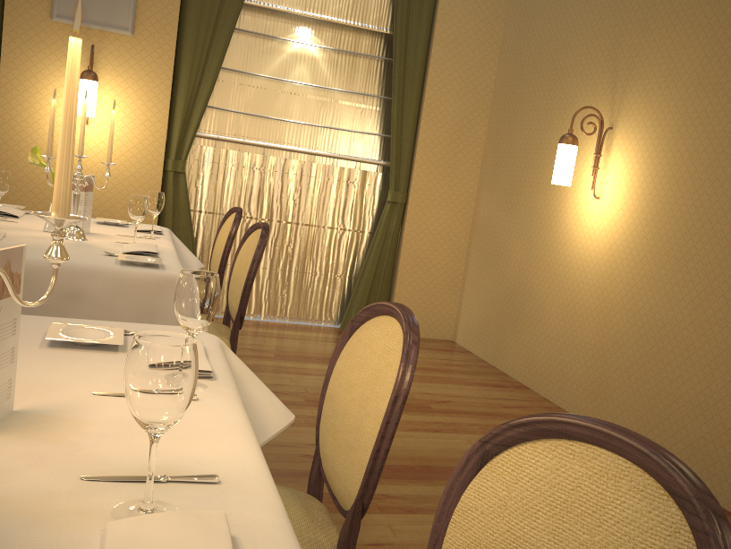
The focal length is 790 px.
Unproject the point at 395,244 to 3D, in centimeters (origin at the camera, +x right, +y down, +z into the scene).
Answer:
(23, -23, 624)

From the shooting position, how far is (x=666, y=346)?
13.0ft

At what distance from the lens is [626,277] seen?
433 cm

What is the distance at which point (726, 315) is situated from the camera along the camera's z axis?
3594 mm

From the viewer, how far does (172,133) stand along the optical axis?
5638 mm

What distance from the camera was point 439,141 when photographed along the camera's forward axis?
6170 millimetres

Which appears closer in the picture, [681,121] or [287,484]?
[287,484]

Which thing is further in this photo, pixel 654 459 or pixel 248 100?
pixel 248 100

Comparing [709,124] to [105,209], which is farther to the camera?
[105,209]

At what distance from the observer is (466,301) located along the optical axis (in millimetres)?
6285

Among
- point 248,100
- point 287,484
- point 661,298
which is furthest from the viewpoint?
point 248,100

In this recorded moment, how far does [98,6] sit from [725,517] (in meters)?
5.38

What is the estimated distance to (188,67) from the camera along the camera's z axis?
18.3 feet

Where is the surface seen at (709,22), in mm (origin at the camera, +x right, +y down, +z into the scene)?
(1693, -1238, 3928)

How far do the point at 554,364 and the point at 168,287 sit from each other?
2791 mm

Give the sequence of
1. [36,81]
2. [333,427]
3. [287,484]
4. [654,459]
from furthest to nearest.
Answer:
[36,81] > [287,484] > [333,427] > [654,459]

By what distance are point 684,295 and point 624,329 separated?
0.49 meters

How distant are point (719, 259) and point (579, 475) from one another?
3.04 m

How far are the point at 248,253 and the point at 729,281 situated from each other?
2173 mm

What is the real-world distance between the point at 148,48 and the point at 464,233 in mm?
2712

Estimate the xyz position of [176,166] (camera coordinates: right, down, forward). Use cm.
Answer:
(-134, -77, 567)

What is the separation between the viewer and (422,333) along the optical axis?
20.9 feet

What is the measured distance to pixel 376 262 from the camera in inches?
244
